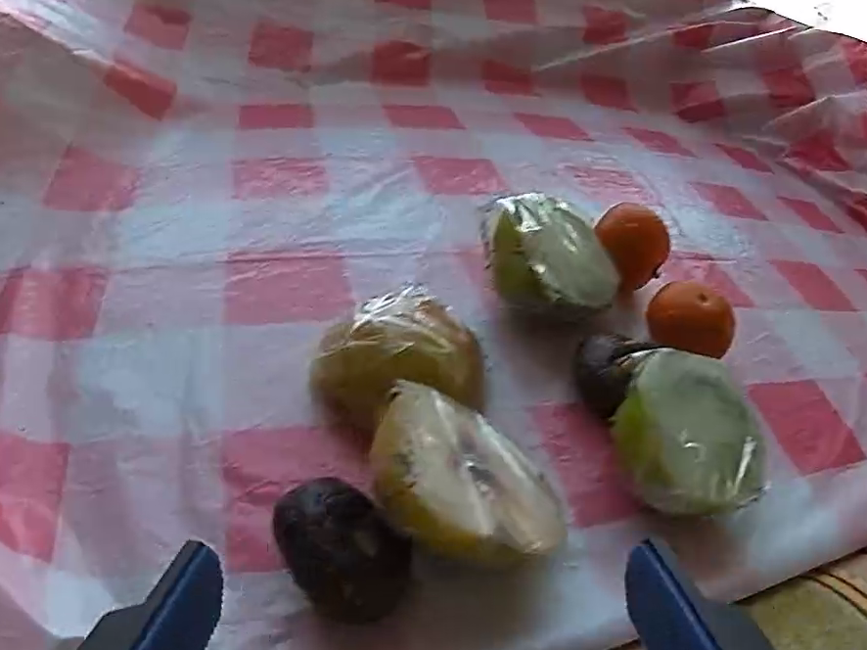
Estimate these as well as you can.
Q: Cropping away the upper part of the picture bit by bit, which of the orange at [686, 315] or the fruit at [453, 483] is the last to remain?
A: the fruit
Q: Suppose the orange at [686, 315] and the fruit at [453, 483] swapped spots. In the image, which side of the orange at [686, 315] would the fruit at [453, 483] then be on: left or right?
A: right
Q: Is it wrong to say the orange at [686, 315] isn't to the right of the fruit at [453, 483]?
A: yes
